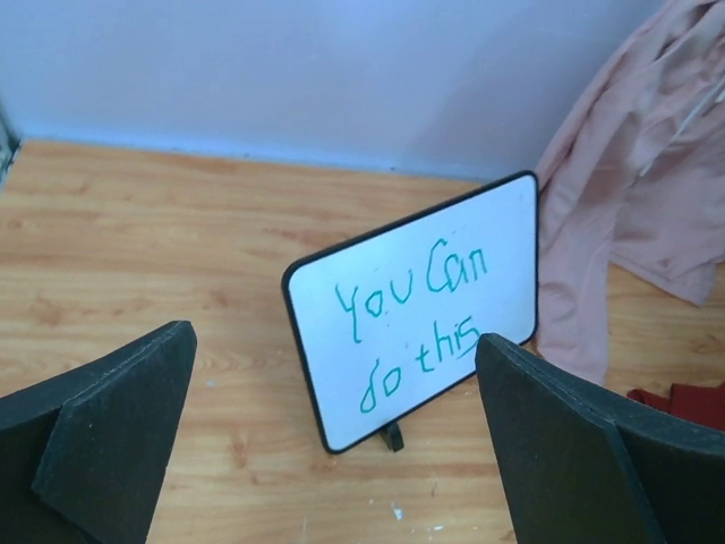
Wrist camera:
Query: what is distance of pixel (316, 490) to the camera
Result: roughly 471 millimeters
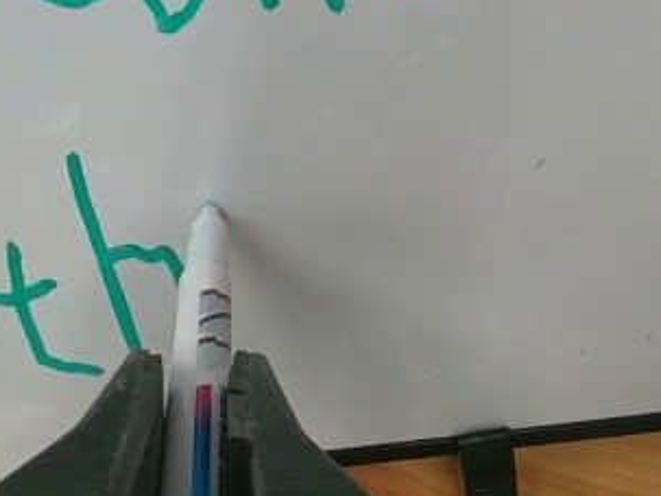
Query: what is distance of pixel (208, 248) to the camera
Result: roughly 183 millimeters
